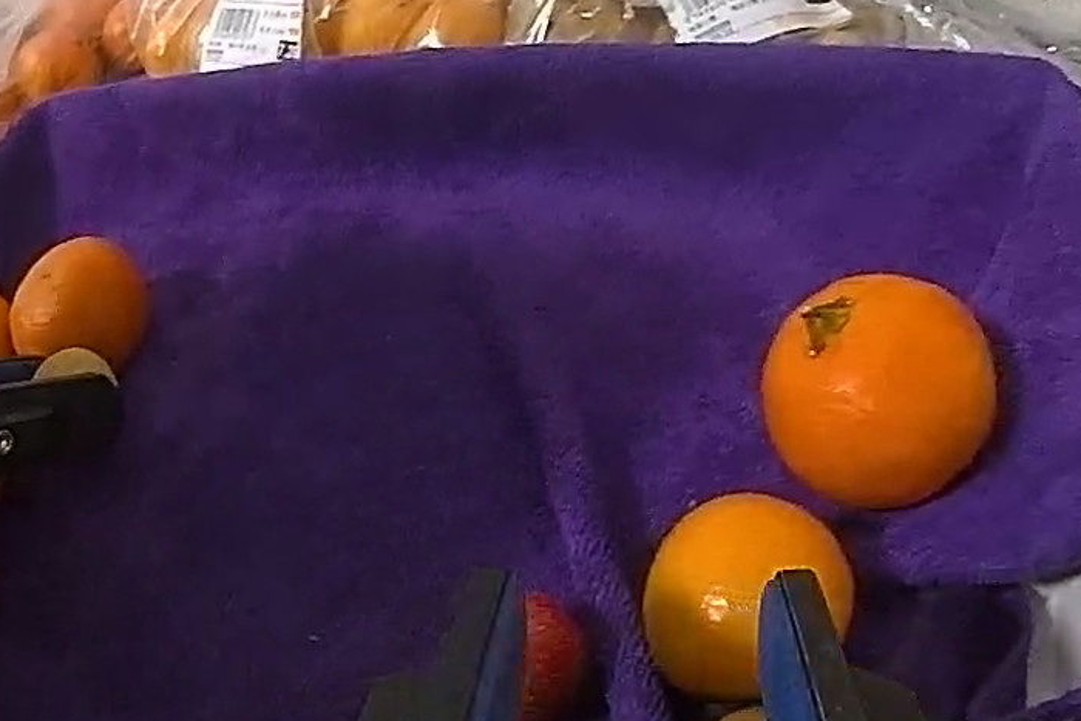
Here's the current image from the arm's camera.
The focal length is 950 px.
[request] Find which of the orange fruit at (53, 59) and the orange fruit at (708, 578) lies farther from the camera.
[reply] The orange fruit at (53, 59).
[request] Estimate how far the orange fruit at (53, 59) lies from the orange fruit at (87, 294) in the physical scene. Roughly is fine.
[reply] 0.20 metres.
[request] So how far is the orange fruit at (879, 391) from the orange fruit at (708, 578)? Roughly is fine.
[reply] 0.04 metres.
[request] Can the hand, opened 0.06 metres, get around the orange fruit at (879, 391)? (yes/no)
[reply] Yes.
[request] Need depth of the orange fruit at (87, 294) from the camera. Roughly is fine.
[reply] 0.22 metres.
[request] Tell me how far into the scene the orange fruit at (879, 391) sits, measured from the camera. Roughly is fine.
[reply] 0.15 metres.
